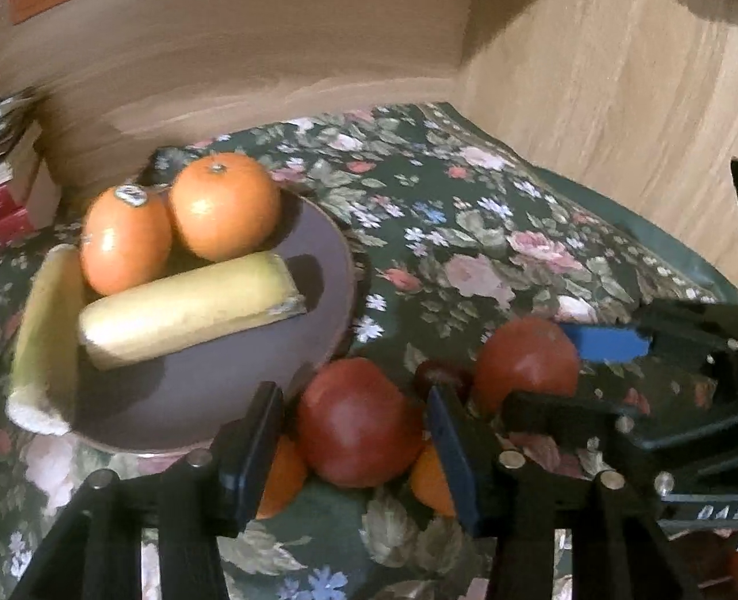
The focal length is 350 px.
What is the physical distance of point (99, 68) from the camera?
0.203 m

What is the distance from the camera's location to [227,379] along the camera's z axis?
150mm

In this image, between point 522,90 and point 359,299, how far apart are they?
342 mm

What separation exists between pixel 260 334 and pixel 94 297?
97mm

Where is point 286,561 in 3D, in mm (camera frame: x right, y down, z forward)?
(-30, 98, 103)

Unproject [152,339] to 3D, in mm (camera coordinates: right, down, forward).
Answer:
(-96, 18, 135)

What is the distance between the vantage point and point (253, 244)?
0.616 feet

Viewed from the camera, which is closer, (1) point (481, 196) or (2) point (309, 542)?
(2) point (309, 542)

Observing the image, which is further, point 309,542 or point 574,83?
point 574,83

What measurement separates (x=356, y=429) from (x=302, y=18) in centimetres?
37.8

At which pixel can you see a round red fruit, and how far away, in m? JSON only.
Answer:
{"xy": [358, 425], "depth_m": 0.111}

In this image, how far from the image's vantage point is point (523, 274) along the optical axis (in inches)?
8.73

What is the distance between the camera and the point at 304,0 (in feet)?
0.852

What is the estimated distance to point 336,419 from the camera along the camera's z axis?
4.44 inches

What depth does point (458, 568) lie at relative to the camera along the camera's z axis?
0.104 metres

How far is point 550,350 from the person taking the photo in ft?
0.412

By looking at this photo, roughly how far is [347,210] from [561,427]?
0.642 ft
